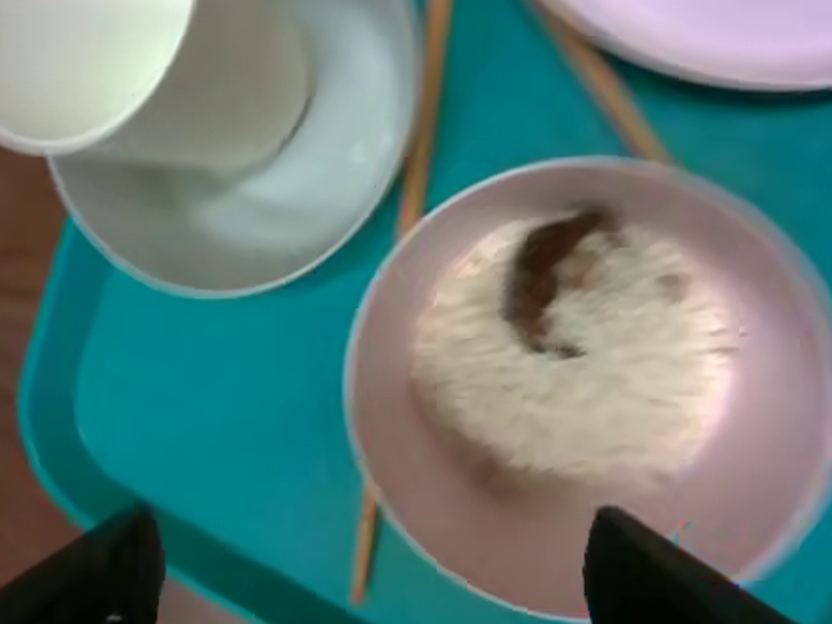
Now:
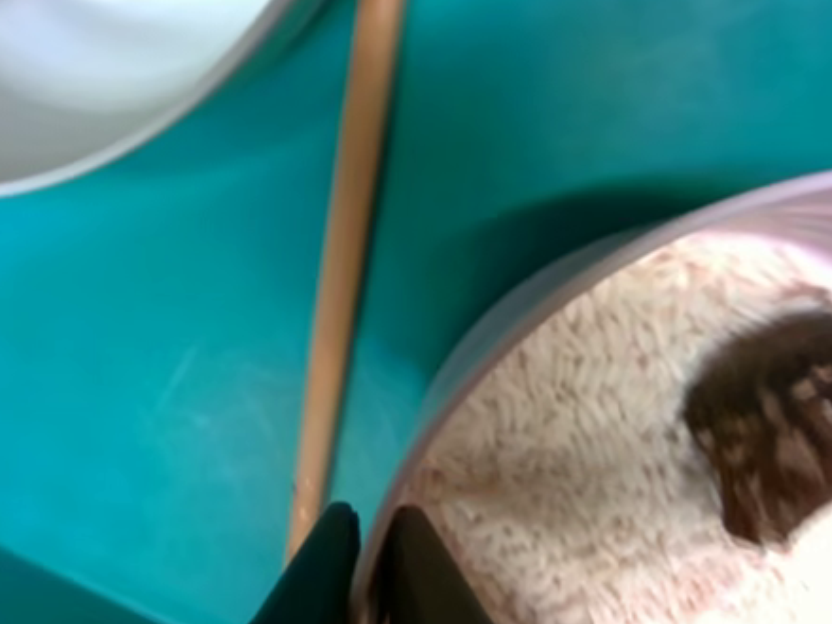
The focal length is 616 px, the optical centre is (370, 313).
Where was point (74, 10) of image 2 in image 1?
[248, 204]
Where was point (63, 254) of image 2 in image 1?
[231, 329]
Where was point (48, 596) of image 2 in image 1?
[205, 543]
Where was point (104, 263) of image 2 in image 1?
[253, 334]
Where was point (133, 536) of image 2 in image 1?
[258, 503]
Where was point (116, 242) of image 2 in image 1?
[260, 322]
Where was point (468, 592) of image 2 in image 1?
on the gripper
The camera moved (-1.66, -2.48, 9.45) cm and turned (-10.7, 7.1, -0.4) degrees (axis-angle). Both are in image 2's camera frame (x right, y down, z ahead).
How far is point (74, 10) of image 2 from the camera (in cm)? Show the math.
In image 1: (248, 204)
Lens distortion: small
With the camera's turn undone = (248, 204) rotated by (10.7, -7.1, 0.4) degrees = (158, 72)
Shift in x = 158 - 74 = 84 px
Pixels from centre = 158 - 370 = -212 px
Depth = (focal length · move right - pixels from centre · move ahead) / shift = (616 · (-1.66) - (-212) · 9.45) / 84 = (-1022.56 - (-2003.4)) / 84 = 980.84 / 84 = 11.7 cm
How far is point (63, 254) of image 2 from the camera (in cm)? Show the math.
In image 1: (231, 329)
Lens distortion: small
With the camera's turn undone = (231, 329) rotated by (10.7, -7.1, 0.4) degrees = (146, 210)
Shift in x = 146 - 63 = 83 px
Pixels from centre = 146 - 370 = -224 px
Depth = (focal length · move right - pixels from centre · move ahead) / shift = (616 · (-1.66) - (-224) · 9.45) / 83 = (-1022.56 - (-2116.8)) / 83 = 1094.24 / 83 = 13.2 cm
